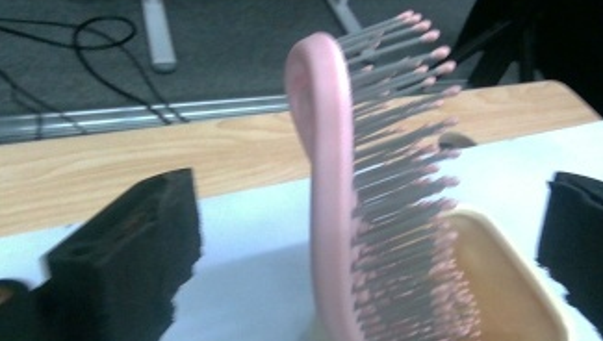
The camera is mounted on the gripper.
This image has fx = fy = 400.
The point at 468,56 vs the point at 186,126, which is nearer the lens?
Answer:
point at 186,126
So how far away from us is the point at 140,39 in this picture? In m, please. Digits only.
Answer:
1.40
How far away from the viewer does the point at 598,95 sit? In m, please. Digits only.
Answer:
1.08
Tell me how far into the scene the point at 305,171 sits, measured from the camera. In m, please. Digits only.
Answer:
0.36
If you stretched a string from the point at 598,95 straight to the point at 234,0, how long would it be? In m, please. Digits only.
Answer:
1.33
